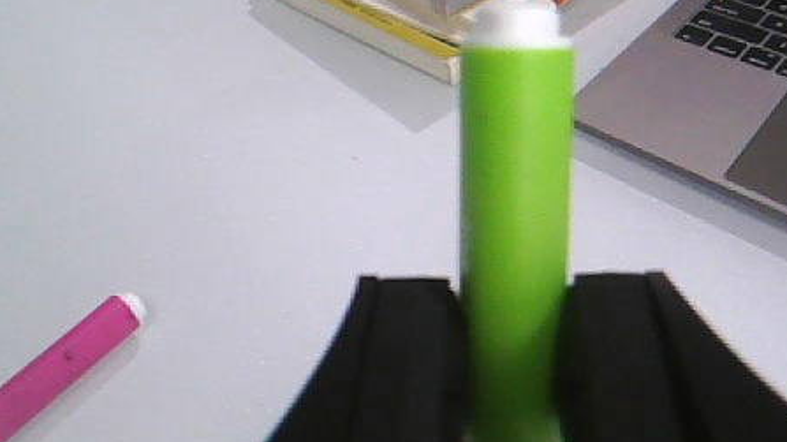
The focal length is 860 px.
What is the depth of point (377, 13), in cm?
47.0
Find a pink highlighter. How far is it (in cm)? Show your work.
Position in the image: (36, 386)
Edges: (19, 372), (46, 404)
Apparent size = √((46 - 19)² + (404 - 372)²) = 42 px
Physical size ≈ 1.4 cm
Depth = focal length · physical size / apparent size = 860 · 1.4 / 42 = 28.7 cm
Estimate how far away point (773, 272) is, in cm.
35.6
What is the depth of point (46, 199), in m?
0.382
